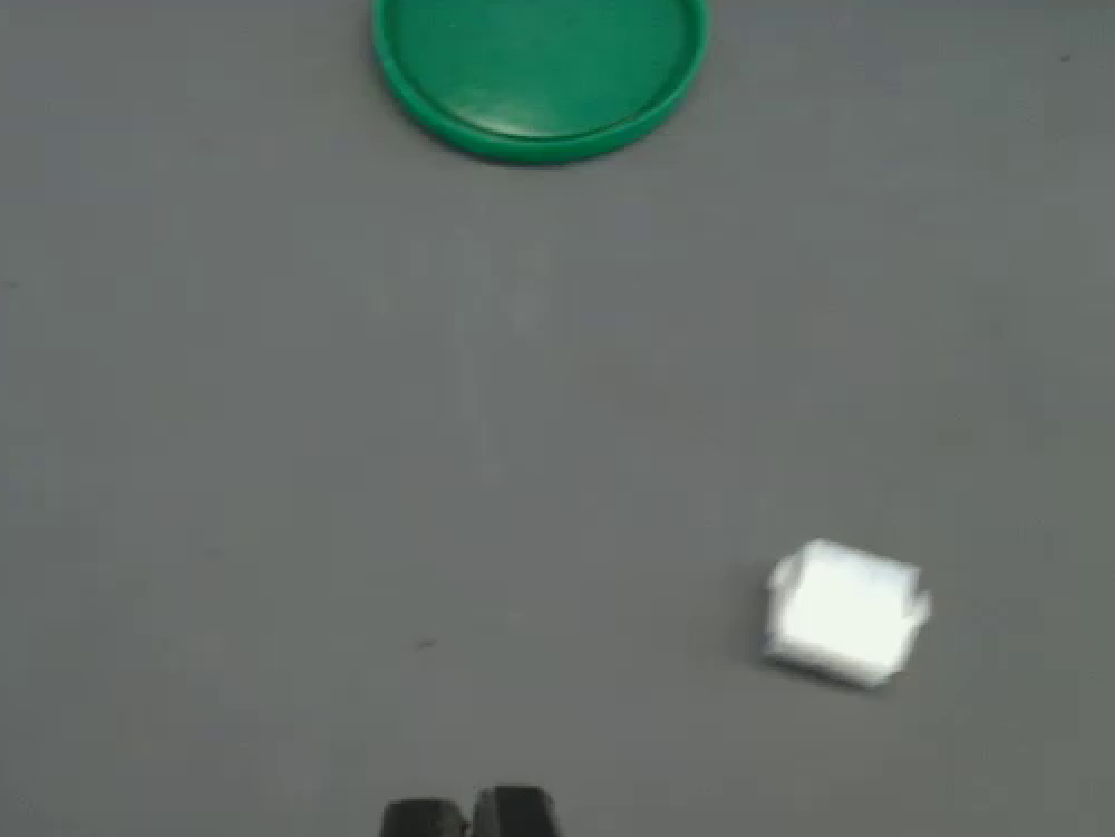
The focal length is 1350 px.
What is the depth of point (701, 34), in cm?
35.7
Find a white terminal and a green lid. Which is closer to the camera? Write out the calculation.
White terminal: at (850, 610), depth ~ 28.8 cm
Green lid: at (518, 74), depth ~ 35.9 cm
Comparison: 28.8 < 35.9
Closer to the camera: white terminal
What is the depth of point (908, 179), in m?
0.347
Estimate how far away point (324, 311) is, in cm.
33.3
